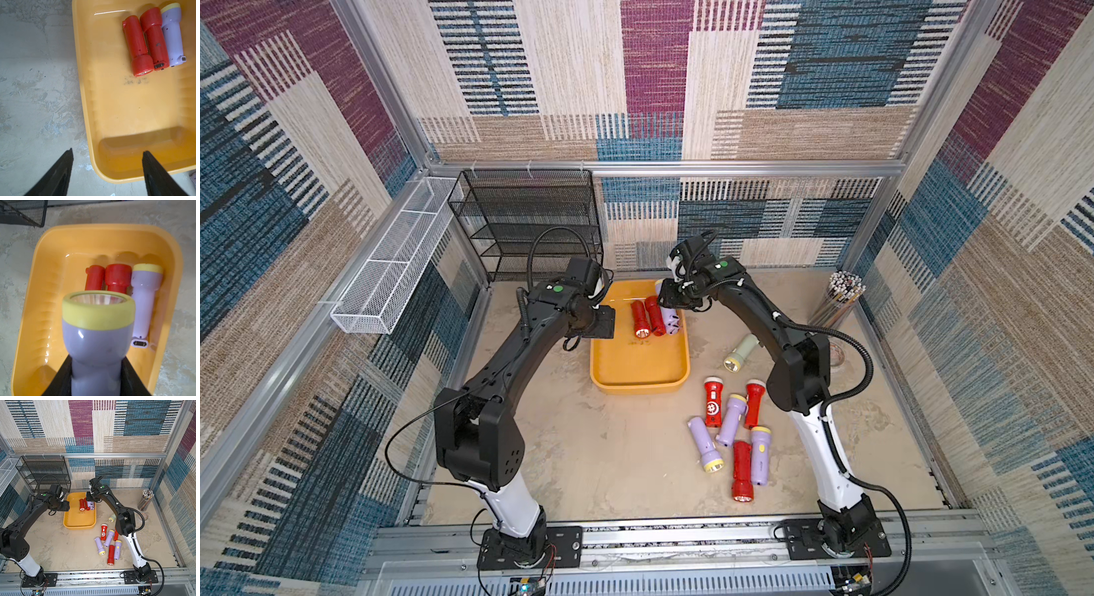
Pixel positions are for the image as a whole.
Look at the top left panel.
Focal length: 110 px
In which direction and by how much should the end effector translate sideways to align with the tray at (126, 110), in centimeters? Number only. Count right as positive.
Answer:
4.2
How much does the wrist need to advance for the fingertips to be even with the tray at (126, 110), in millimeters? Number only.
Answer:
159
